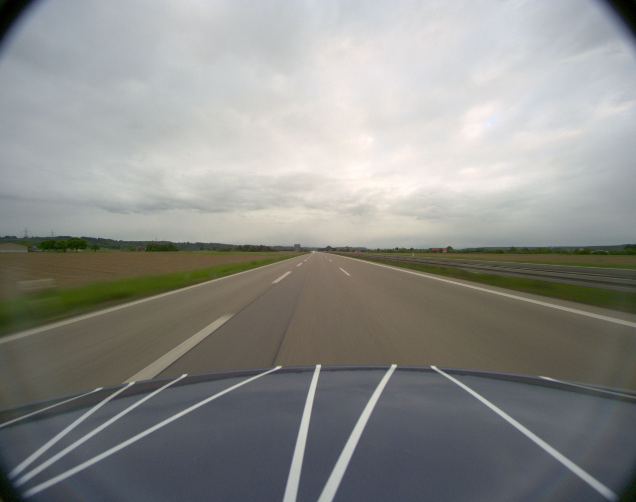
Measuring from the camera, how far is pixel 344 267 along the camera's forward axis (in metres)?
20.7

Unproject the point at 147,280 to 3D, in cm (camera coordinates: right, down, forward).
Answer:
(-826, 130, 1075)

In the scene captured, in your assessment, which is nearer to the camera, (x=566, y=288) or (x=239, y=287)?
(x=566, y=288)

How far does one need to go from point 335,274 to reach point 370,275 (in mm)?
2294

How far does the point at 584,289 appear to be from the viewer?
19.7ft

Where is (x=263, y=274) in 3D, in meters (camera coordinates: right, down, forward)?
(-4.05, 1.54, 16.24)

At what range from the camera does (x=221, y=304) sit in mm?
7231

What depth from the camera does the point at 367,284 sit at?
10347mm

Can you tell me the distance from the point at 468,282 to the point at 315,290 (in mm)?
6929

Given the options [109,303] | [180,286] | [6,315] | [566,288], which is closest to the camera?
[6,315]

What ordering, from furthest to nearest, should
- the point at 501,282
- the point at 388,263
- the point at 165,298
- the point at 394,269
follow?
the point at 388,263 → the point at 394,269 → the point at 501,282 → the point at 165,298

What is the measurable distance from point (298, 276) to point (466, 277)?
947cm

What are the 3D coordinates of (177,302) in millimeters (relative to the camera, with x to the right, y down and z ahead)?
(-4902, 1702, 7691)

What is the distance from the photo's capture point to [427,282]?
10.6 meters

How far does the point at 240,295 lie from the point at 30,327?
5.07m

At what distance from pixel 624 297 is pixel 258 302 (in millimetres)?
9482

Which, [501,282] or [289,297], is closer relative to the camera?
[289,297]

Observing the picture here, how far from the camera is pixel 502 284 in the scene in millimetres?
8808

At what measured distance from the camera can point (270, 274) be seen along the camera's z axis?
15.9 m

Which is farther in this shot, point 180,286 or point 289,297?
point 180,286

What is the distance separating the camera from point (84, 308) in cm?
670

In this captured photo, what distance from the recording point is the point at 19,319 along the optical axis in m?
5.19

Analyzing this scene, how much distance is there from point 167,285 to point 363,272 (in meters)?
11.6
